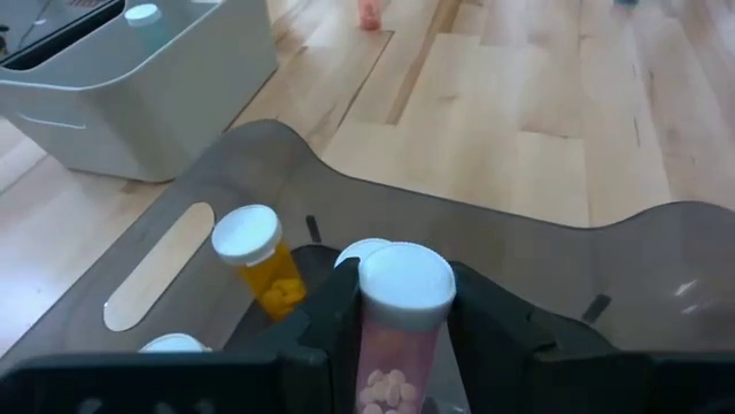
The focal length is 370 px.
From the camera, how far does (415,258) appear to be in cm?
10.4

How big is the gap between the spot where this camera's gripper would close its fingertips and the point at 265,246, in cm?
6.0

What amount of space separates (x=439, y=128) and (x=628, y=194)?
130 millimetres

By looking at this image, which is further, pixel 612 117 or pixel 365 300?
pixel 612 117

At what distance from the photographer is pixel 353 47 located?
14.61 inches

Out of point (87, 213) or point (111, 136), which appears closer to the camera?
point (111, 136)

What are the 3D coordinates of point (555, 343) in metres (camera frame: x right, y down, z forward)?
(0.030, 0.022, 0.060)

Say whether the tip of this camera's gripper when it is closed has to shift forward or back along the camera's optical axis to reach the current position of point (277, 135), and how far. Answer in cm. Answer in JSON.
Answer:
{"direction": "forward", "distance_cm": 5.7}

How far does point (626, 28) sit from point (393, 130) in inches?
10.32

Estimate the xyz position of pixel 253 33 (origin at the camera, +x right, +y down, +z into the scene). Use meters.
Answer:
(-0.097, -0.145, 0.304)

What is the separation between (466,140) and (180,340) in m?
0.219

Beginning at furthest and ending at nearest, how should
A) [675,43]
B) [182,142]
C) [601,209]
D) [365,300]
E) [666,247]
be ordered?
[675,43] > [182,142] > [601,209] > [666,247] > [365,300]

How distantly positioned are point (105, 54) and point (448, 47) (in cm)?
30.7

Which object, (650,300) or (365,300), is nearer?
(365,300)

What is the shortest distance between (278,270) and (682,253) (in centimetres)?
20.9

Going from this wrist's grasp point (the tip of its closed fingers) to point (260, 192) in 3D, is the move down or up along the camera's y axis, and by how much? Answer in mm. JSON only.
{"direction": "up", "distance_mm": 27}

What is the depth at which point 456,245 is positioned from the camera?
21.2cm

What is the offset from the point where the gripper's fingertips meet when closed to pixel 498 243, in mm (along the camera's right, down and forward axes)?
(63, 0, 102)

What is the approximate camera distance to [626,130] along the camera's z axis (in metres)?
0.261

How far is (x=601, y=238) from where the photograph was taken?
0.207 metres

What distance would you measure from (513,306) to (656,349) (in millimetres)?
143

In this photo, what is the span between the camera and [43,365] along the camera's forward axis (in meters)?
0.035

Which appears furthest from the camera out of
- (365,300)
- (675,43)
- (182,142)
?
(675,43)

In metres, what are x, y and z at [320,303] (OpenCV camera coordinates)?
(-0.010, 0.019, 0.076)

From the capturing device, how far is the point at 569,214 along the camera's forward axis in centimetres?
22.0

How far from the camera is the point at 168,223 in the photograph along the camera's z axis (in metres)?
0.142

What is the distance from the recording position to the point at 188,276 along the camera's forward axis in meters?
0.154
